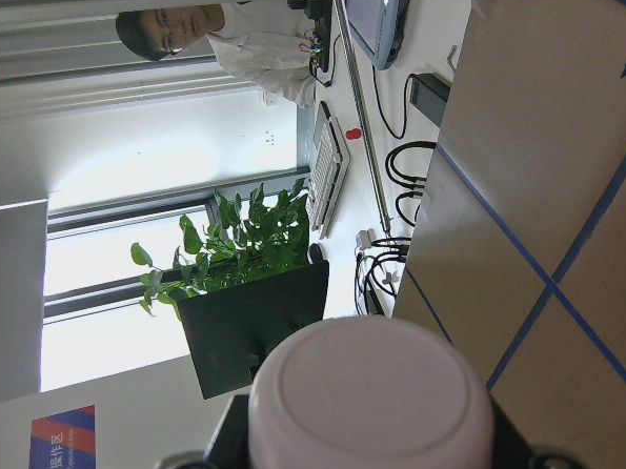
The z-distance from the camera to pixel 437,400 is 10.9 cm.
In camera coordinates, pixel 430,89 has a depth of 69.9 cm.
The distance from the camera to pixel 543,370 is 51.4 cm.
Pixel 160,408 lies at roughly 251.7 cm from the camera.
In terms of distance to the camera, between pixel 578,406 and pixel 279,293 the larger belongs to pixel 279,293.
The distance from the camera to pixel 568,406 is 48.7 cm.
